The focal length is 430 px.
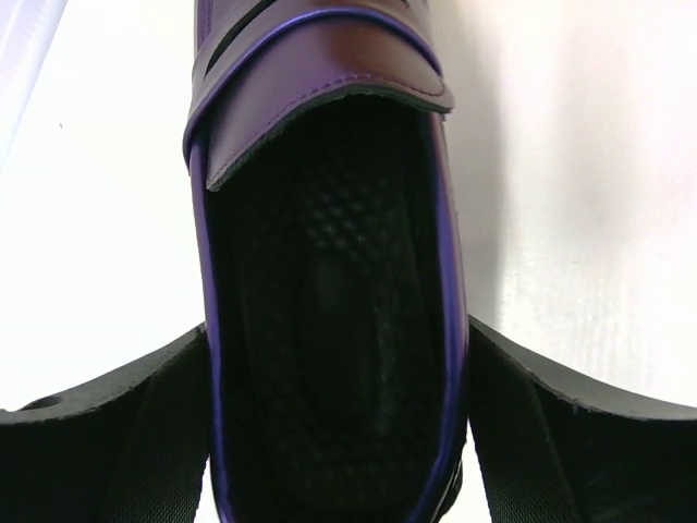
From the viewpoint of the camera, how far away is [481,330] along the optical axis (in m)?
0.124

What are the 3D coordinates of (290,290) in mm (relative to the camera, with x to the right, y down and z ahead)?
(-20, 10, 149)

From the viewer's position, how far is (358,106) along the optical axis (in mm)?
151

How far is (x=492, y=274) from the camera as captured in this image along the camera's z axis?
0.182m

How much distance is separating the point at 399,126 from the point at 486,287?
0.081 m

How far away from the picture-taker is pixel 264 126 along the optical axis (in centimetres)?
10.5

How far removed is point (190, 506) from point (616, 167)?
0.192 m

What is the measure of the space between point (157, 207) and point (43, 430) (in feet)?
0.546

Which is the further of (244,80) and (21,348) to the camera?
(21,348)

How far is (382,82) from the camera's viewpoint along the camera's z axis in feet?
0.339

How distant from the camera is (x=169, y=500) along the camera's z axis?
0.315ft

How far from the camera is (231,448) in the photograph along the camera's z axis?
128mm

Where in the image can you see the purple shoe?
[327, 109]

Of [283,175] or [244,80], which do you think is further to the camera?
[283,175]

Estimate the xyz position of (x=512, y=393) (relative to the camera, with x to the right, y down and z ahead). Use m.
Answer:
(0.038, 0.030, 0.096)

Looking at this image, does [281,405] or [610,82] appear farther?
[610,82]

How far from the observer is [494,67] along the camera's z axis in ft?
0.583

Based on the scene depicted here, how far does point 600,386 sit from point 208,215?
4.33 inches
